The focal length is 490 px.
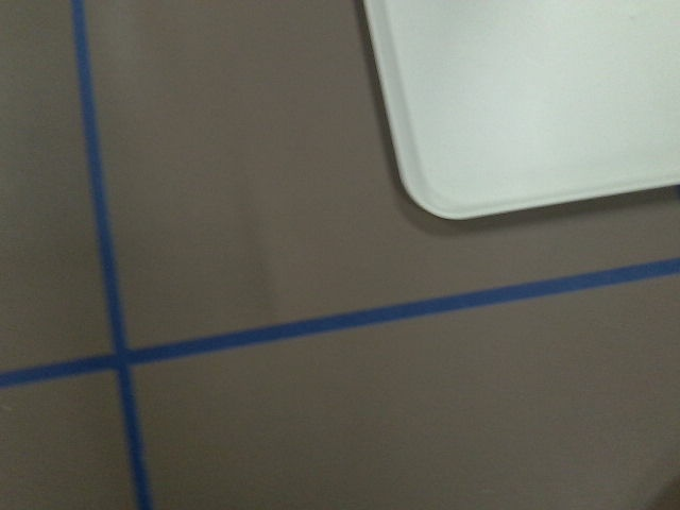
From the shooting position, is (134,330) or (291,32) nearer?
(134,330)

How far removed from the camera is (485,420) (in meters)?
0.314

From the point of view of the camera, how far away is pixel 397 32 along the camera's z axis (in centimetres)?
36.0

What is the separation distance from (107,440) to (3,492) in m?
0.079

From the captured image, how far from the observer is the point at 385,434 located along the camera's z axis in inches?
12.48

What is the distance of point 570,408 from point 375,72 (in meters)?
0.263

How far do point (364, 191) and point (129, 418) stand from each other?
0.220 m

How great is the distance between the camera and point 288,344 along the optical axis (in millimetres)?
331

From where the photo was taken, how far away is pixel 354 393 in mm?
323

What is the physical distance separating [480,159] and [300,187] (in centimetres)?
12.7

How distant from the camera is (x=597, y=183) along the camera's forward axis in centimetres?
33.2

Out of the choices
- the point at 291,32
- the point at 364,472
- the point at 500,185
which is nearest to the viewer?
the point at 364,472

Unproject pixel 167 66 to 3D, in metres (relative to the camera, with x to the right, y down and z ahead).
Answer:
(-0.131, -0.144, 0.372)

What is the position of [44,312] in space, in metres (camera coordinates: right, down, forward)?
(-0.208, 0.039, 0.346)

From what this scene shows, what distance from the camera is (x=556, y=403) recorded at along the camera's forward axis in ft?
1.027

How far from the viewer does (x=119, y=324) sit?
0.341m

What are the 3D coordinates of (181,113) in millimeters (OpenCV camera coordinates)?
(-118, -107, 365)

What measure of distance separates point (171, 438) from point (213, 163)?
0.191m

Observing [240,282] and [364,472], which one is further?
[240,282]

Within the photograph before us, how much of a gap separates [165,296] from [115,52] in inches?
7.64

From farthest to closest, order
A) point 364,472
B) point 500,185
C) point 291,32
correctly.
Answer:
1. point 291,32
2. point 500,185
3. point 364,472

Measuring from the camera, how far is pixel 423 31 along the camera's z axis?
0.360m
